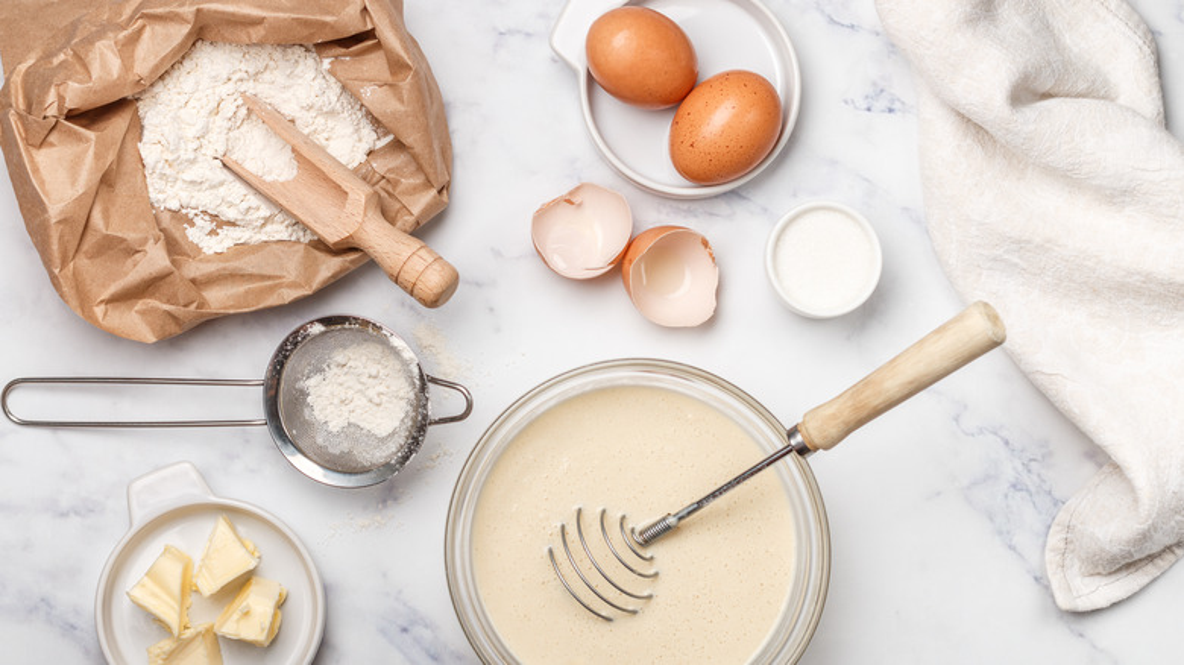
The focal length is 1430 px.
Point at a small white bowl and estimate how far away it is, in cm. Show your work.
Location: (823, 260)
Edges: (777, 222), (867, 298)
Span in the image = √((867 - 777)² + (298 - 222)²) = 118 px
True span ≈ 6.2 cm
Depth = focal length × true span / span in the image = 1430 × 6.2 / 118 = 75.1 cm
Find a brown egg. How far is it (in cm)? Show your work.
Location: (724, 128)
Edges: (680, 172), (768, 82)
Span in the image = √((768 - 680)² + (172 - 82)²) = 126 px
True span ≈ 6.3 cm
Depth = focal length × true span / span in the image = 1430 × 6.3 / 126 = 71.5 cm
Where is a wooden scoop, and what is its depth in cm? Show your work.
Location: (346, 213)
Edges: (243, 100), (447, 298)
Span in the image = √((447 - 243)² + (298 - 100)²) = 284 px
True span ≈ 14.2 cm
Depth = focal length × true span / span in the image = 1430 × 14.2 / 284 = 71.5 cm
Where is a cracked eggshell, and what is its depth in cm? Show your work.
Location: (583, 231)
Edges: (539, 252), (629, 210)
Span in the image = √((629 - 539)² + (252 - 210)²) = 99 px
True span ≈ 5.2 cm
Depth = focal length × true span / span in the image = 1430 × 5.2 / 99 = 75.1 cm
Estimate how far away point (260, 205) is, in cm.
73.6
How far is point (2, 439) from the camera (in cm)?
76.2
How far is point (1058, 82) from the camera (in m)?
0.732
